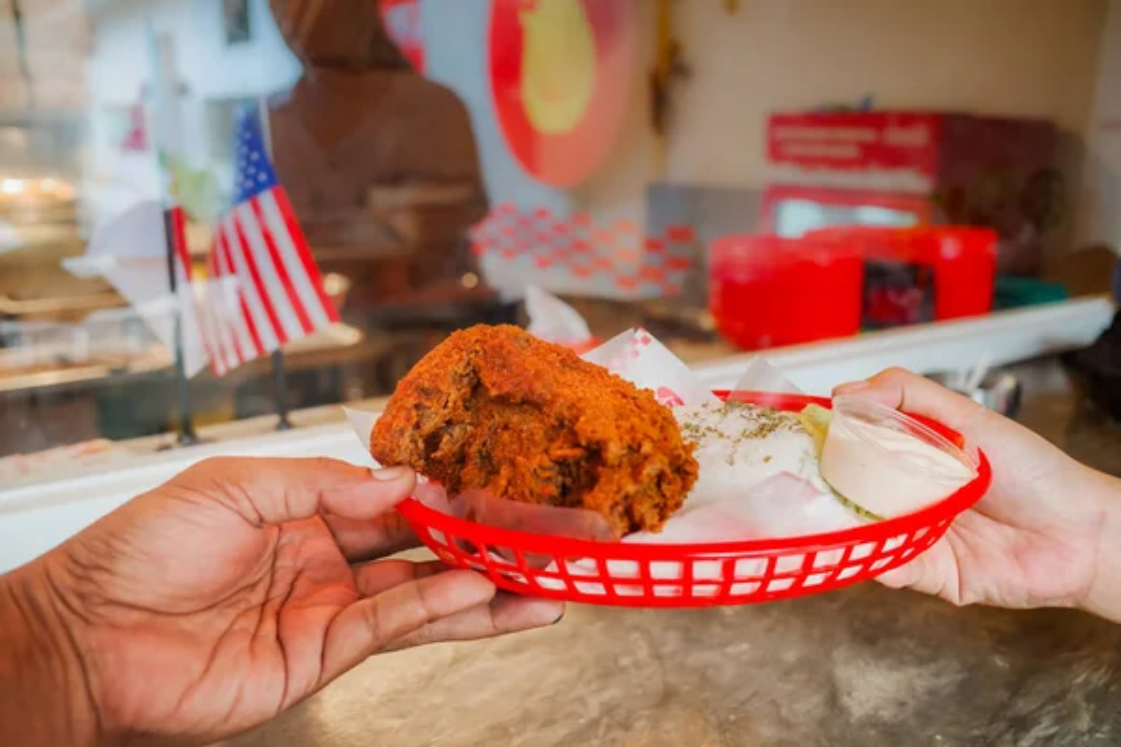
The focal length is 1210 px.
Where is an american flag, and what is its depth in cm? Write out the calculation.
Location: (258, 266)
Edge pixels: (253, 111), (258, 355)
Size in pixels = sqrt((258 - 253)**2 + (355 - 111)**2) = 244 px
Actual size ~ 17.1 cm
Depth = focal length * actual size / size in pixels = 1210 * 17.1 / 244 = 84.8 cm
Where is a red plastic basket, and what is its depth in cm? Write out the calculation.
Location: (690, 561)
Edge pixels: (443, 561), (987, 488)
Size in pixels = sqrt((987 - 443)**2 + (561 - 488)**2) = 549 px
Actual size ~ 19.5 cm
Depth = focal length * actual size / size in pixels = 1210 * 19.5 / 549 = 43.0 cm
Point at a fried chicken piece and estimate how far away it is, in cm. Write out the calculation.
Location: (539, 430)
Edge pixels: (397, 393), (695, 475)
Size in pixels = sqrt((695 - 397)**2 + (475 - 393)**2) = 309 px
Actual size ~ 11.8 cm
Depth = focal length * actual size / size in pixels = 1210 * 11.8 / 309 = 46.2 cm
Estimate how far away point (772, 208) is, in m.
1.163
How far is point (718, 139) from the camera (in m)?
1.188
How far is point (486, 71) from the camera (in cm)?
107.2
